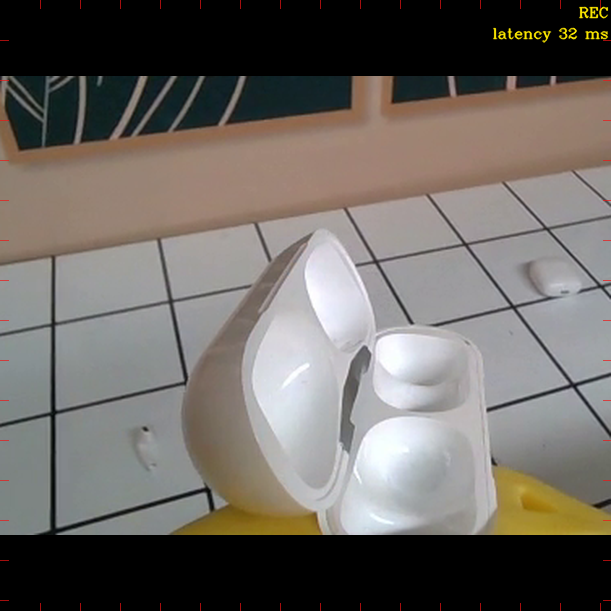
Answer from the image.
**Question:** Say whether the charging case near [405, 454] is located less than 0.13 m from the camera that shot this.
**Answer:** Yes

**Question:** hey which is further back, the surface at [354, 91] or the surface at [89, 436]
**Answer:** surface at [354, 91]

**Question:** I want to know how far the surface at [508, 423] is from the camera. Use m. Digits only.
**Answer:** 0.489

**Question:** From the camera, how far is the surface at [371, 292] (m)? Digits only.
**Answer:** 0.602

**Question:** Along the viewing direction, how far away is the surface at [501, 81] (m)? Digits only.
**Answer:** 0.668

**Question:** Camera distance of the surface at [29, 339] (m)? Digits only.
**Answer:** 0.569

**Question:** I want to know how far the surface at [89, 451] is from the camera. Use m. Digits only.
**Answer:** 0.484

